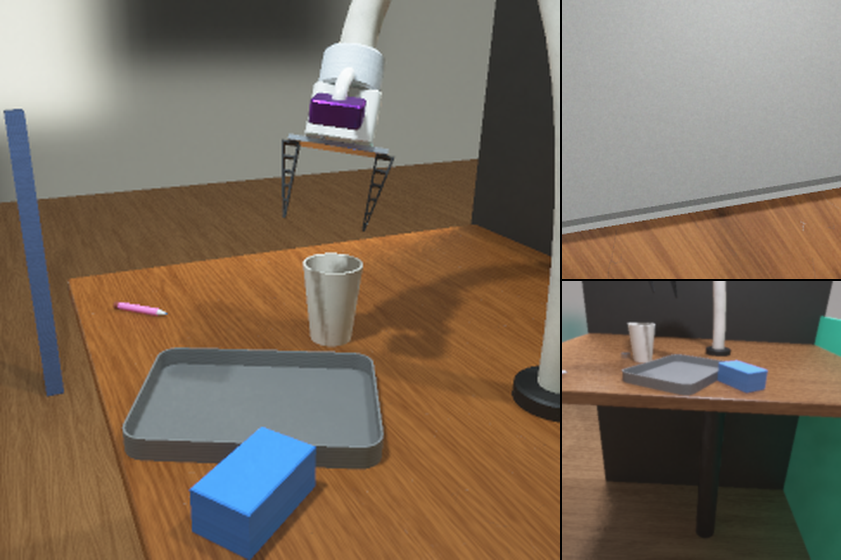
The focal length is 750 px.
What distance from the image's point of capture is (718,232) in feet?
0.974

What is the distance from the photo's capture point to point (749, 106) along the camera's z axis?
295mm

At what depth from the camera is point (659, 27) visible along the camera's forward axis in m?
0.290

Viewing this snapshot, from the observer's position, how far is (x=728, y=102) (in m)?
0.294
